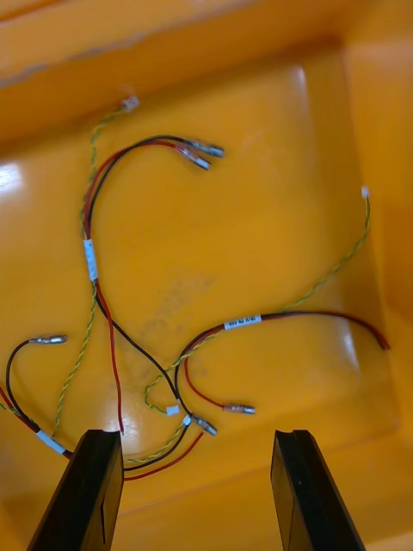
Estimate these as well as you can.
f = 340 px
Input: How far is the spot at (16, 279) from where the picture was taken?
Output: 19.9 cm
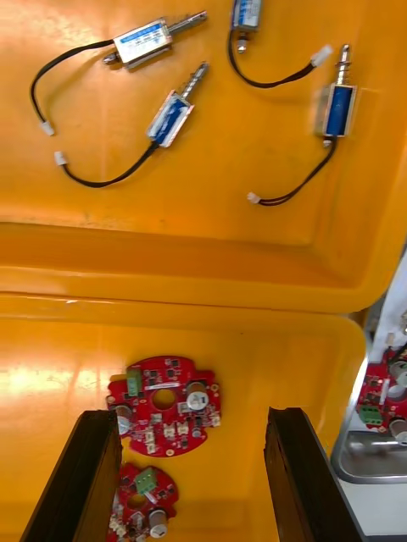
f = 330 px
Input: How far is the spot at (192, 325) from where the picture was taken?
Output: 18.5 cm
